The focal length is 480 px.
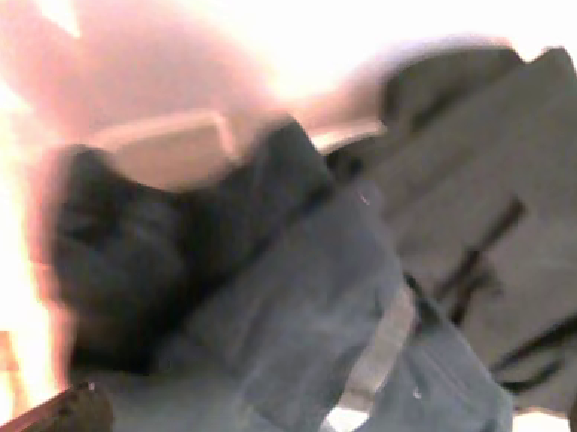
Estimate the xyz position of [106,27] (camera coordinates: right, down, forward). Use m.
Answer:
(-0.096, -0.101, 0.270)

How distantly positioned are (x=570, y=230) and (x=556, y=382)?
0.08 m

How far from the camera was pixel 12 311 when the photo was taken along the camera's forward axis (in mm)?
241

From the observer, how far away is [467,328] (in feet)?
0.76

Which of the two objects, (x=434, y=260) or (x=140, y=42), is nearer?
(x=434, y=260)

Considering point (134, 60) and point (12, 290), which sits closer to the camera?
point (12, 290)

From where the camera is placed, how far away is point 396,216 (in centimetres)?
23.8

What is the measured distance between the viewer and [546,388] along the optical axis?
0.24m

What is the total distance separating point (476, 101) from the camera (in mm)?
255

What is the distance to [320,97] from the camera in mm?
290

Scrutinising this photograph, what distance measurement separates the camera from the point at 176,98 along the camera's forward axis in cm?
27.9

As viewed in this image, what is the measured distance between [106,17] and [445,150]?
19.4 cm

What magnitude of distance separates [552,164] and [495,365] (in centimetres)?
11.2

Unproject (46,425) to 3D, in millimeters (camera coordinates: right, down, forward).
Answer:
(-38, 33, 77)

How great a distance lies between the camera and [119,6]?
10.57 inches

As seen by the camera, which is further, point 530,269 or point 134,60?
point 134,60

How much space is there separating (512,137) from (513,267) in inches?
2.78
